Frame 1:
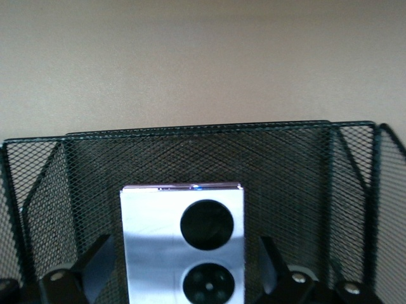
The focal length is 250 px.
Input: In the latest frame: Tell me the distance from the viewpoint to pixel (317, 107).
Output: 0.221 m.
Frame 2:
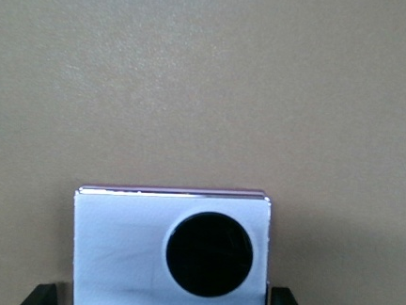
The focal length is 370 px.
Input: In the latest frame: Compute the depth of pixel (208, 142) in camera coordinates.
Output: 0.153 m.
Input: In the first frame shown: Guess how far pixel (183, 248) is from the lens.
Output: 0.148 m.
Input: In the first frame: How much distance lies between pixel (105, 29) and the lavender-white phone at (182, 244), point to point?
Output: 0.193 m.
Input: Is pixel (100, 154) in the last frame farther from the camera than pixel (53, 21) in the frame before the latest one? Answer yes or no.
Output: No.
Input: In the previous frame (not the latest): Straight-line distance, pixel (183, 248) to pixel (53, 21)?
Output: 0.223 m.
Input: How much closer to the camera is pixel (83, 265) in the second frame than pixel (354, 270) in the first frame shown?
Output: 0.064 m.
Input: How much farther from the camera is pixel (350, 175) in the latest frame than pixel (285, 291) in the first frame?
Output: 0.058 m.
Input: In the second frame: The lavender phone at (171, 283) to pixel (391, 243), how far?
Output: 0.093 m.
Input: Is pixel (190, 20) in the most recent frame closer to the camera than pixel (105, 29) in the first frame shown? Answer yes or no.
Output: Yes.
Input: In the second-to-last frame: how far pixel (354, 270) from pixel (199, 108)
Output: 0.188 m.
